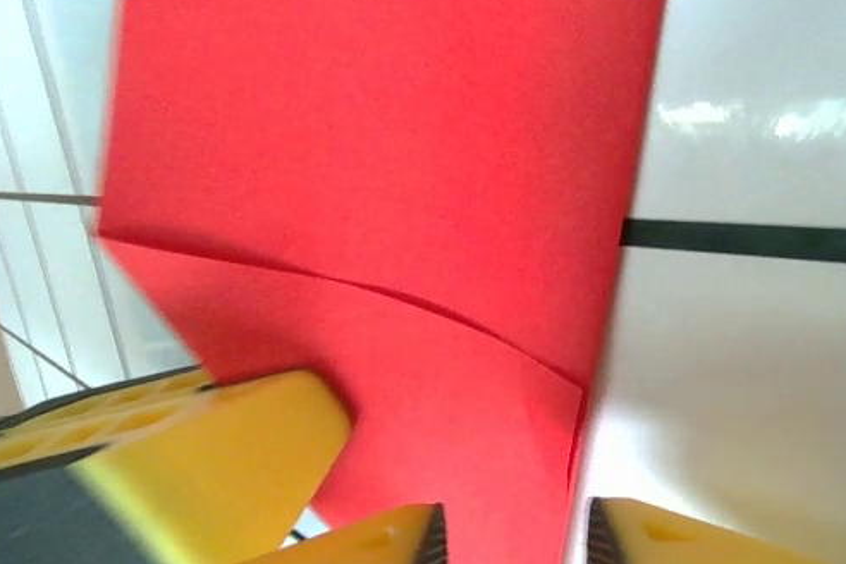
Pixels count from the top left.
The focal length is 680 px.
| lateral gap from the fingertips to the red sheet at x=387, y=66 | Left 2 cm |
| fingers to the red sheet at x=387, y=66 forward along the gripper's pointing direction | 5 cm |
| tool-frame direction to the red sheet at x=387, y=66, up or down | Up |
